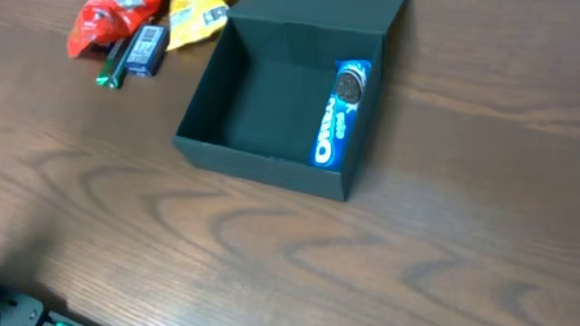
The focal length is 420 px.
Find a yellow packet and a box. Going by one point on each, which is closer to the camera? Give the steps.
Yellow packet: at (202, 24), depth ≈ 58.6 cm
Box: at (296, 30), depth ≈ 50.7 cm
Comparison: 50.7 < 58.6
Closer to the camera: box
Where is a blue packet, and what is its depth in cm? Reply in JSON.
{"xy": [336, 131], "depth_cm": 47.8}
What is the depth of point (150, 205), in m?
0.55
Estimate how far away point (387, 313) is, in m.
0.45
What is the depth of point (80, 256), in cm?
54.1
